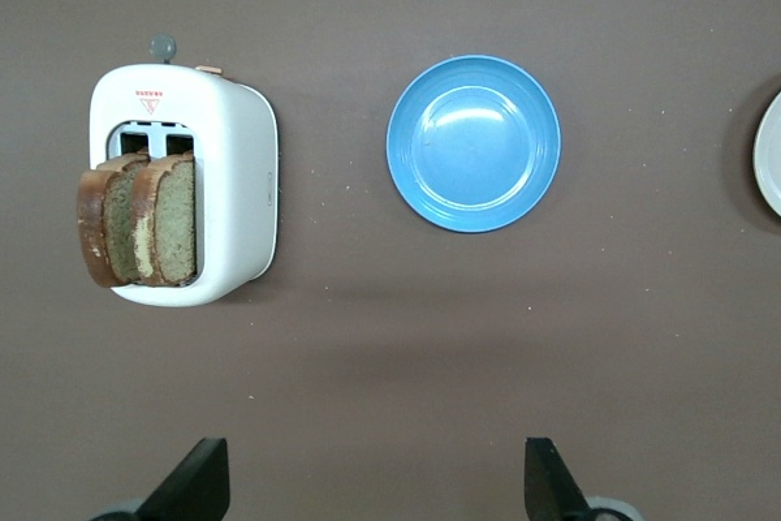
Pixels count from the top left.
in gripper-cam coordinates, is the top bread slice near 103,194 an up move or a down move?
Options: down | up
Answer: up
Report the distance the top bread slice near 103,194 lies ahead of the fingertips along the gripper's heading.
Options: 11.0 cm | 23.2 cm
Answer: 23.2 cm
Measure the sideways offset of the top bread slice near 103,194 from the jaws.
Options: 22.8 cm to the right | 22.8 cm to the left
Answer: 22.8 cm to the left
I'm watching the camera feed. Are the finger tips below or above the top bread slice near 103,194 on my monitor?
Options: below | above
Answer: below
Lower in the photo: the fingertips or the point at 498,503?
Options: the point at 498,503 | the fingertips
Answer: the point at 498,503
